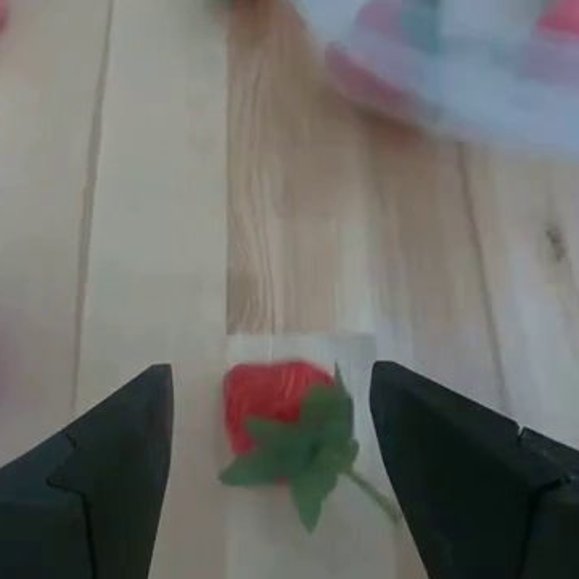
* **the small red strawberry camera distance:** 11.5 centimetres
